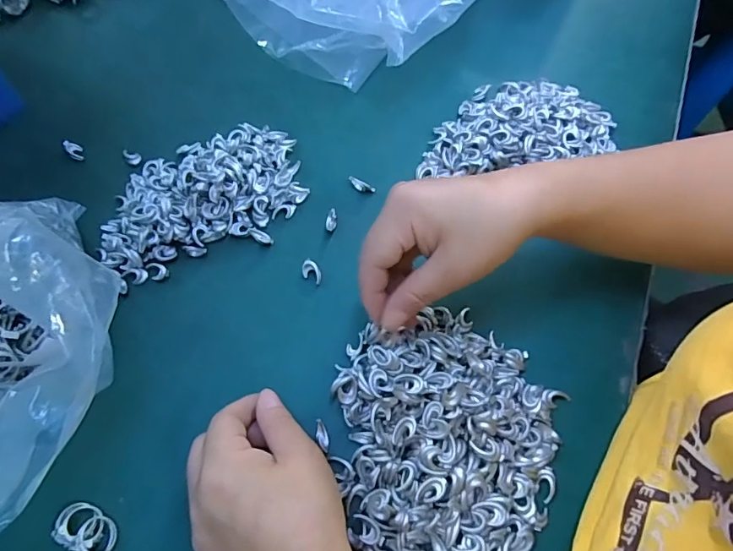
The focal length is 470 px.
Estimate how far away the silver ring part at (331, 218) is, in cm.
37.2
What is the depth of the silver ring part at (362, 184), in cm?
38.7
